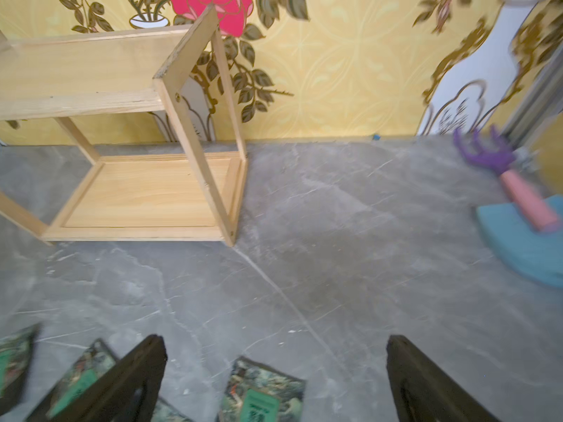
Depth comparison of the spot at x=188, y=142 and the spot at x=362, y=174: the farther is the spot at x=362, y=174.
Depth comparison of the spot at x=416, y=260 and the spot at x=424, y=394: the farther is the spot at x=416, y=260.
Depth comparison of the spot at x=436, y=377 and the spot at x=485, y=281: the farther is the spot at x=485, y=281.
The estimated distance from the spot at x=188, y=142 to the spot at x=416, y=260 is 13 in.
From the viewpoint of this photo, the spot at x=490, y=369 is 11 in away.
